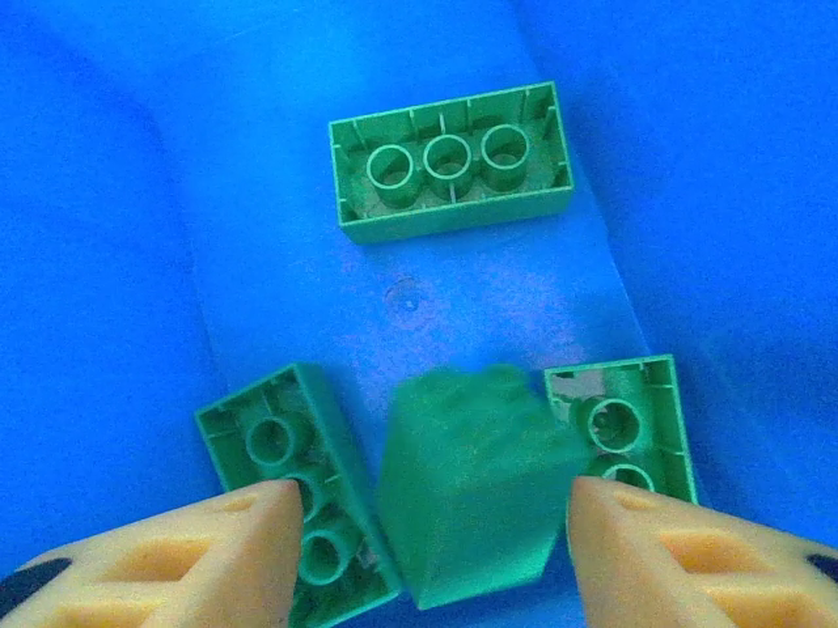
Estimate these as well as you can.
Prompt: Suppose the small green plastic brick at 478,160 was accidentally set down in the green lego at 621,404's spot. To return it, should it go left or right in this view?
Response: left

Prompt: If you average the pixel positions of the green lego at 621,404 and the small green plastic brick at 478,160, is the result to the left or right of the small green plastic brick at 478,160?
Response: right

